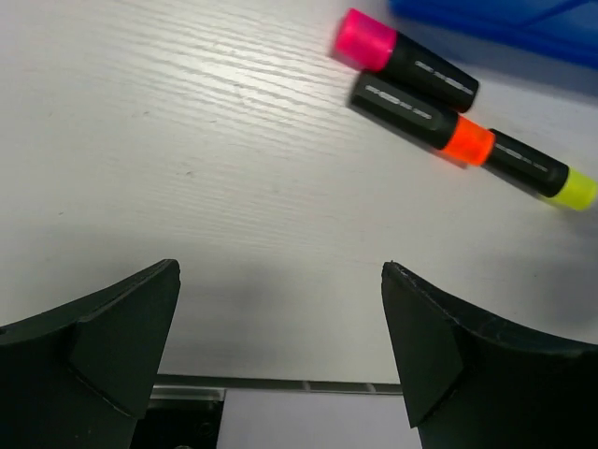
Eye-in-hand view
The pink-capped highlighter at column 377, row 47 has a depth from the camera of 22 centimetres.
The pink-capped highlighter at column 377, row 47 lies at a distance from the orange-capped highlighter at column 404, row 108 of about 4 centimetres.
